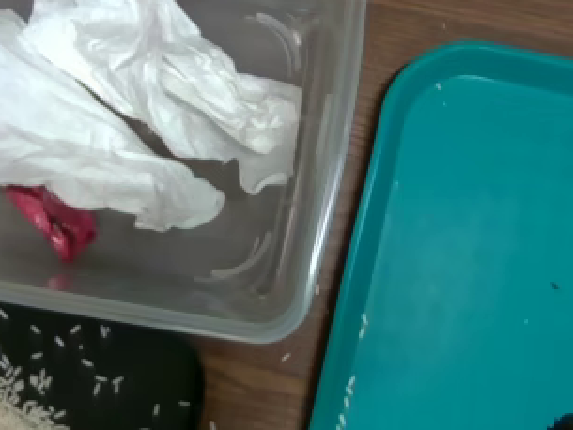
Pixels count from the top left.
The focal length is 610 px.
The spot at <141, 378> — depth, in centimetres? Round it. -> 33 cm
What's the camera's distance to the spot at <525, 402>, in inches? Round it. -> 13 in
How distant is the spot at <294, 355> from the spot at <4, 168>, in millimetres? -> 178 mm
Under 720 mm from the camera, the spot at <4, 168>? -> yep
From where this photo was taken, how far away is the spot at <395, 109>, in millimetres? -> 335 mm
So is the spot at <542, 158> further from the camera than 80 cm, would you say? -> nope
